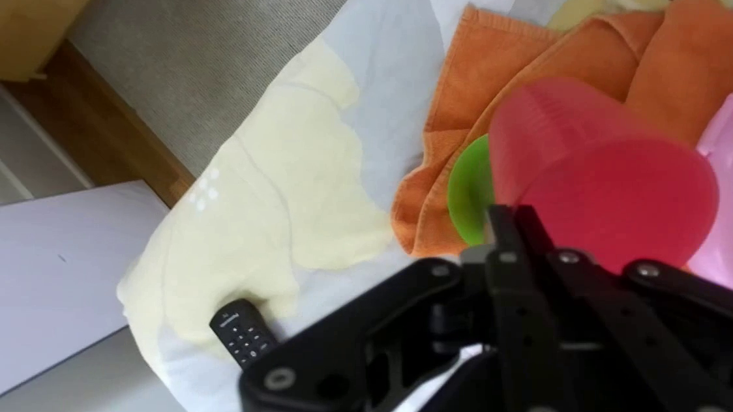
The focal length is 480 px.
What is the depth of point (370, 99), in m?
0.477
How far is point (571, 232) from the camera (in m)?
0.180
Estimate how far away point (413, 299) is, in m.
0.108
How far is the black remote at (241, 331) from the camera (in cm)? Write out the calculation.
Real size ≈ 5.0 cm
Opposite edges: (223, 344), (262, 318)
Size in pixels = √((262 − 223)² + (344 − 318)²) = 47 px
Distance from the camera = focal length × real size / size in pixels = 480 × 5.0 / 47 = 51.1 cm
